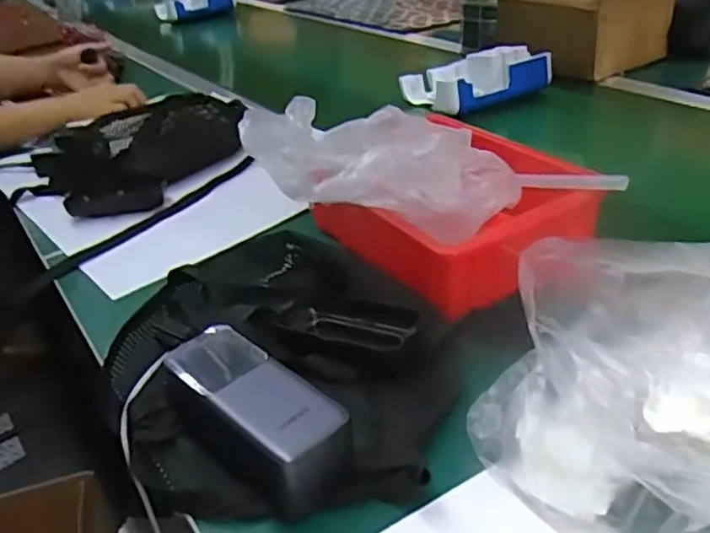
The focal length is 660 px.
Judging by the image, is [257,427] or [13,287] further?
[13,287]

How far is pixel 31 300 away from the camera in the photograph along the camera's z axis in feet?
4.63

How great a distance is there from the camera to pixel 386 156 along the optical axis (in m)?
0.48

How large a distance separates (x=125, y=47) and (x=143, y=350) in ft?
3.39

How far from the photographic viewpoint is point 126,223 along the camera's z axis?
72.8 cm

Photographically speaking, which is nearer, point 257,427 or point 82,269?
point 257,427

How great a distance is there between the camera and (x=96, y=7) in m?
2.24

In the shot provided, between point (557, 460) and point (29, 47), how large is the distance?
128.9 cm

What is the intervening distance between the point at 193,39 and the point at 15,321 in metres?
0.81

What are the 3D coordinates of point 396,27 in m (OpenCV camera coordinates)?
(0.087, -0.499, 1.366)

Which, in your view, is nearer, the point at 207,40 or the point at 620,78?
the point at 620,78

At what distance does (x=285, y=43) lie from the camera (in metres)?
2.28

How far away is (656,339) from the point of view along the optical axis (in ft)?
1.21

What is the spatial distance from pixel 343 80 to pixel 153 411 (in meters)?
2.14

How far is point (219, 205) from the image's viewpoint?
0.76m

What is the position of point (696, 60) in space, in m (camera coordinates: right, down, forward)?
(0.564, -0.340, 1.080)

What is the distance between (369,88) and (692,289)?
2.19 metres

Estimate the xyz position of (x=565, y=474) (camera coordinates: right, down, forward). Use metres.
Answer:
(0.113, 0.112, 0.353)

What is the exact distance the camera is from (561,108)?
1.05m

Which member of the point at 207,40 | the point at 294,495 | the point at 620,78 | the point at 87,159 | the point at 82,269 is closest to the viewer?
the point at 294,495

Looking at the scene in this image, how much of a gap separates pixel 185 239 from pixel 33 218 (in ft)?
0.60

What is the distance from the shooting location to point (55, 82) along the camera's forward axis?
43.05 inches

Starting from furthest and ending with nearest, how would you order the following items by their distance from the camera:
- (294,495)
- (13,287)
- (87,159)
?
(13,287) > (87,159) > (294,495)
